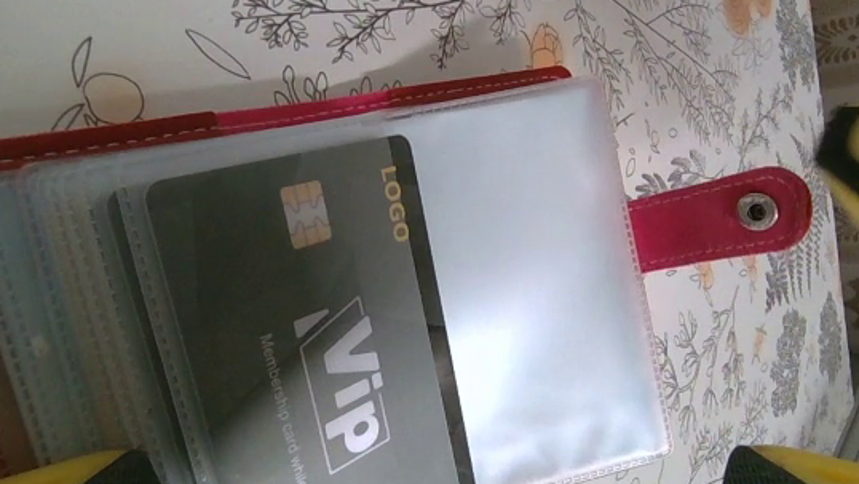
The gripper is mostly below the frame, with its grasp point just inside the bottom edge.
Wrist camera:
Would the tool's pointing direction hit within 0.7 inches of the grey credit card seen at (296, 257)? Yes or no?

No

Tell me whether the red card holder seen at (700, 224) sits left of the fingers. Yes or no?

No

Give the depth of the red card holder seen at (700, 224) relative to the camera. Round it. Say it as you would aloud.

Six inches

Camera distance of the grey credit card seen at (296, 257)? Round it. Say it as you would aloud.

Four inches

